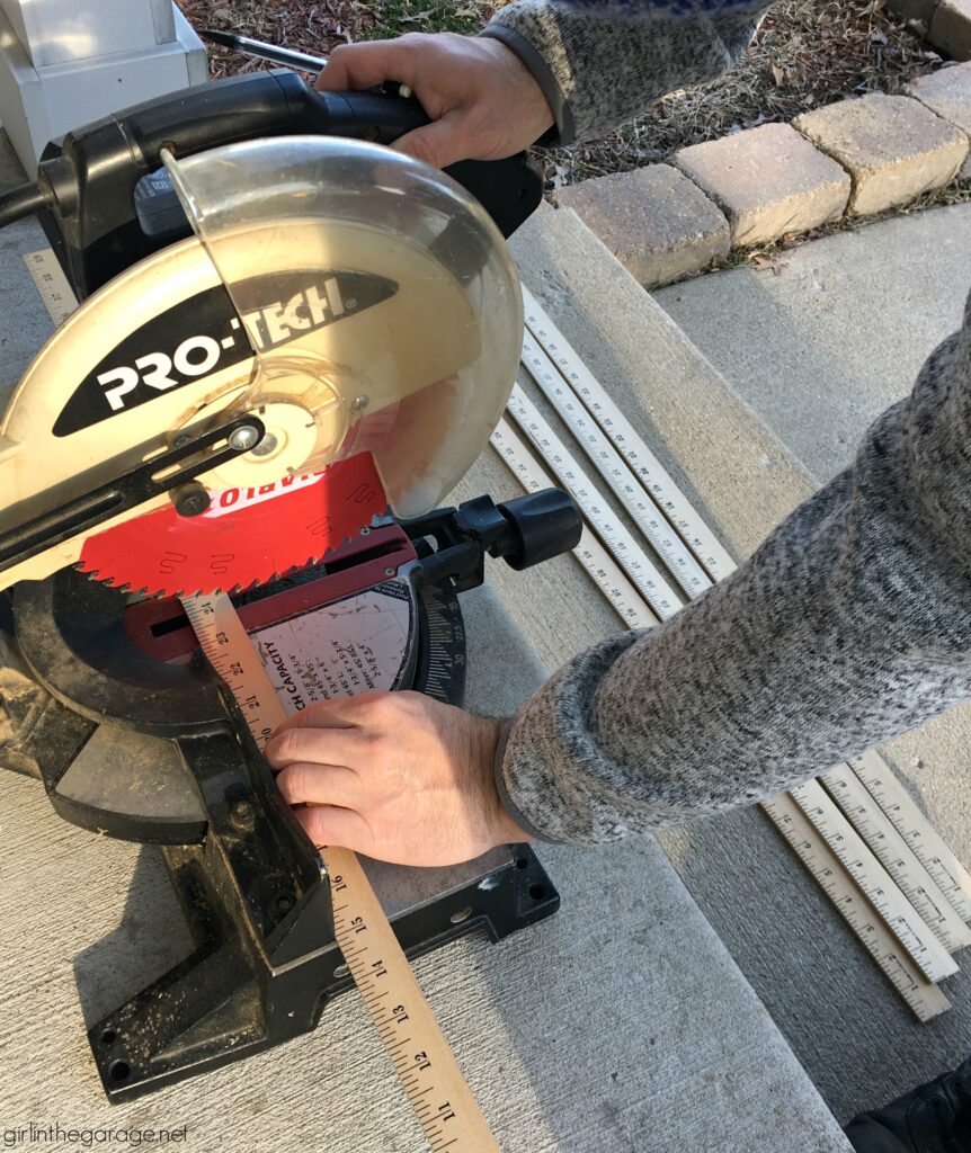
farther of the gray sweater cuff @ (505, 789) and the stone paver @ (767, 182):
The stone paver
